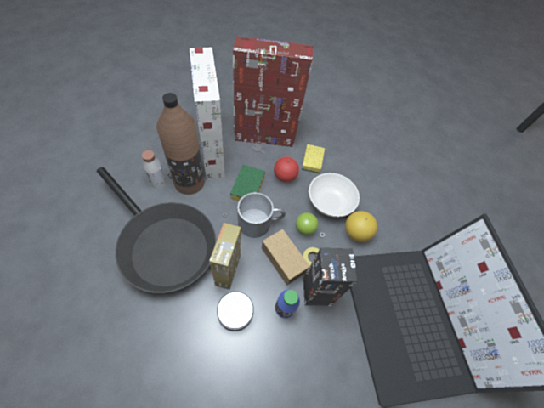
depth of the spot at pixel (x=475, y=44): 1453 mm
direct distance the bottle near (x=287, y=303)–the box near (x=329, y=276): 127 mm
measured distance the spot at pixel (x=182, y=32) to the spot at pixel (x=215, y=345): 1208 mm
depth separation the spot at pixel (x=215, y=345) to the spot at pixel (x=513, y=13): 940 mm
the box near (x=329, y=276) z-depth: 603 mm
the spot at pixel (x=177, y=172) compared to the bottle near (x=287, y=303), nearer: the bottle near (x=287, y=303)
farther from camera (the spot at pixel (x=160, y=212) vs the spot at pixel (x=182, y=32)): the spot at pixel (x=182, y=32)
